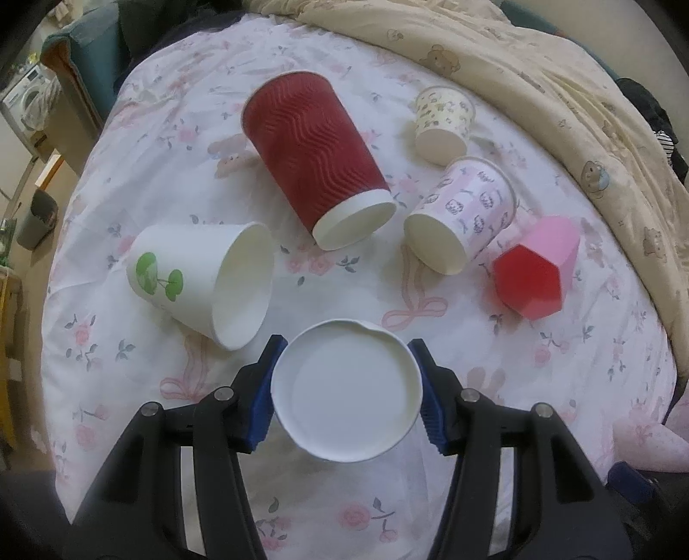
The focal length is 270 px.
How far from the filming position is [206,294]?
0.106 metres

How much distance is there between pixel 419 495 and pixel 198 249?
0.201 metres

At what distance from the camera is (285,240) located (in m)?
0.191

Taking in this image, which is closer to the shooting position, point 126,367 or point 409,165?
point 126,367

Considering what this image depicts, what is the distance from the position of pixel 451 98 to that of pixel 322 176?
180 mm

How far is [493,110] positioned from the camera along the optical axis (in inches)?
11.34

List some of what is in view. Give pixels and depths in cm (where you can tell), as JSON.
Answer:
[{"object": "floral bed sheet", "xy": [538, 366], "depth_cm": 17.2}, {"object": "beige quilt", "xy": [538, 78]}, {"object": "white paper cup", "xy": [346, 390], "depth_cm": 8.3}, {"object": "green tree", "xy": [146, 273], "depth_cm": 11.6}]

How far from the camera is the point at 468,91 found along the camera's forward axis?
300 mm

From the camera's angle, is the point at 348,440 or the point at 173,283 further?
the point at 173,283

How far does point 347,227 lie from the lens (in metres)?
0.162

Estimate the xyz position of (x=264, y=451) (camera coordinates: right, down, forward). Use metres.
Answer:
(-0.052, 0.111, 0.136)

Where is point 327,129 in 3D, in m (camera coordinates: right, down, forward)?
(-0.012, -0.098, 0.157)

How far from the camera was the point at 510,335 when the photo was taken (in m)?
0.182

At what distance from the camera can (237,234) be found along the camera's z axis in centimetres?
11.6

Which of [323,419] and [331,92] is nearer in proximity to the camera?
[323,419]

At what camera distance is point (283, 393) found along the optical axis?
8.1cm

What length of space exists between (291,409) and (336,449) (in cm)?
2.1

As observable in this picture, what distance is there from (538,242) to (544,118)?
0.246m
